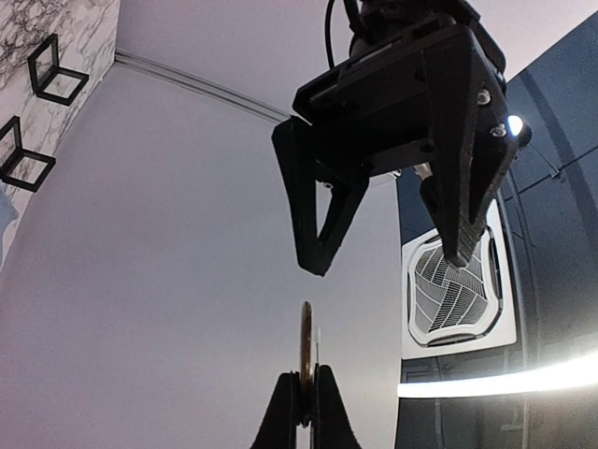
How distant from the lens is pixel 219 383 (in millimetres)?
574

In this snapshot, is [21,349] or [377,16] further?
[21,349]

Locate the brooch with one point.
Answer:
(306, 341)

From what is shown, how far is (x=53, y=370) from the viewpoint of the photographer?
42.8cm

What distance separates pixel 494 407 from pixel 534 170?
5.535 ft

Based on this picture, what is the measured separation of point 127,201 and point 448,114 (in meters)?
0.66

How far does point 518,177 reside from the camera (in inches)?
79.41

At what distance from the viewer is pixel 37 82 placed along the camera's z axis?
0.36 meters

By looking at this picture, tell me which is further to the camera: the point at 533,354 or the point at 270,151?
the point at 533,354

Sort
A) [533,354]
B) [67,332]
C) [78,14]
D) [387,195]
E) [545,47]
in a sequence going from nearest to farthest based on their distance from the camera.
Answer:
[78,14] < [67,332] < [545,47] < [387,195] < [533,354]

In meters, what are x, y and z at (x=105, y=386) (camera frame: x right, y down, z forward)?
(-0.338, 0.298, 0.466)

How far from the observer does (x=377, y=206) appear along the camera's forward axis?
99.0cm

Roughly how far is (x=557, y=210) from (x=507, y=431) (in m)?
1.50

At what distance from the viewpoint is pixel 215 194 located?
734 mm

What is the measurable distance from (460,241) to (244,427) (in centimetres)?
63.2

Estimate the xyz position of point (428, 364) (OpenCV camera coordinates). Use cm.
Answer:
(86.1, 88.6, 176.3)

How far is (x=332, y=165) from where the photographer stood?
17.1 centimetres

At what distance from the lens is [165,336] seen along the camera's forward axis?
0.56 meters
